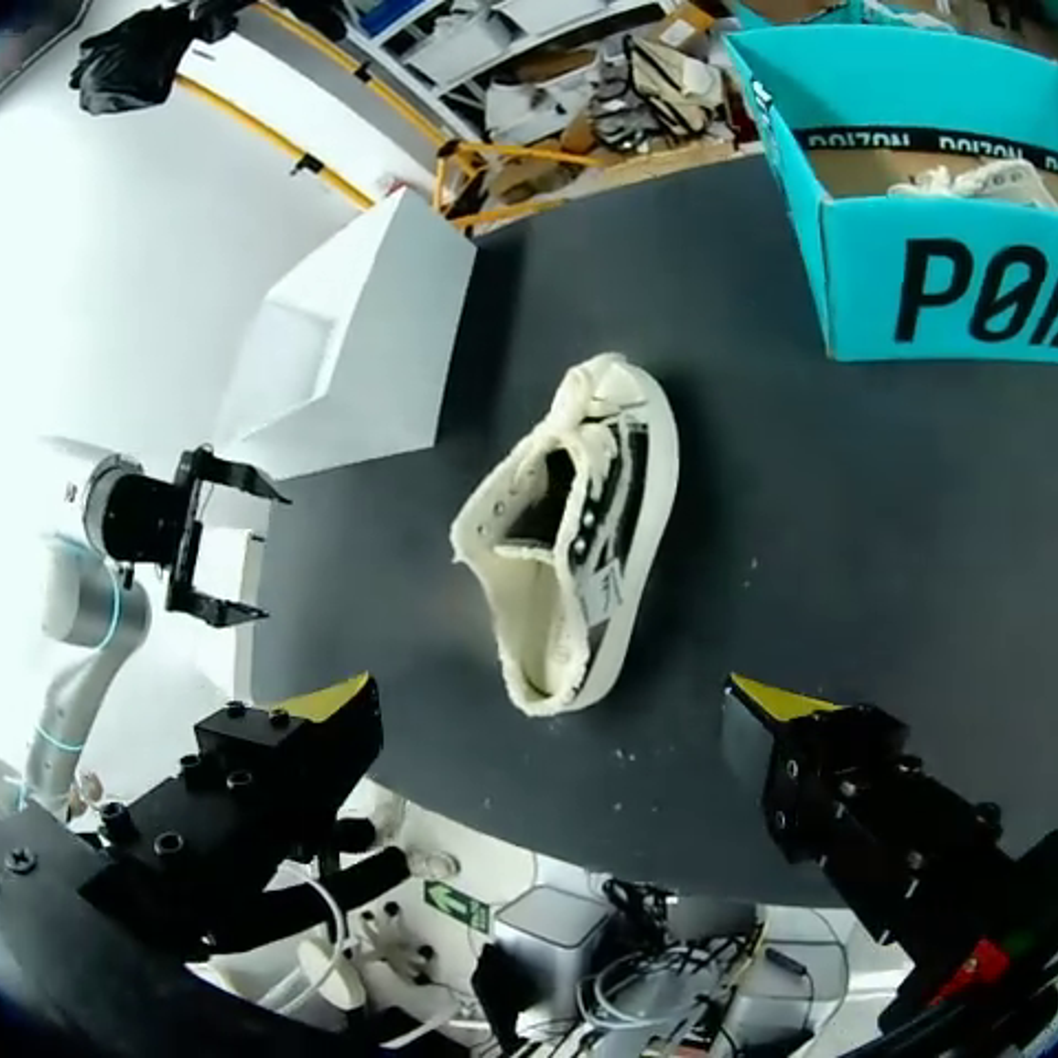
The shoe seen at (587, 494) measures 131 mm across.
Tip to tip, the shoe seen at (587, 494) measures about 254 mm.
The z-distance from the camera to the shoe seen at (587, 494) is 270 mm.
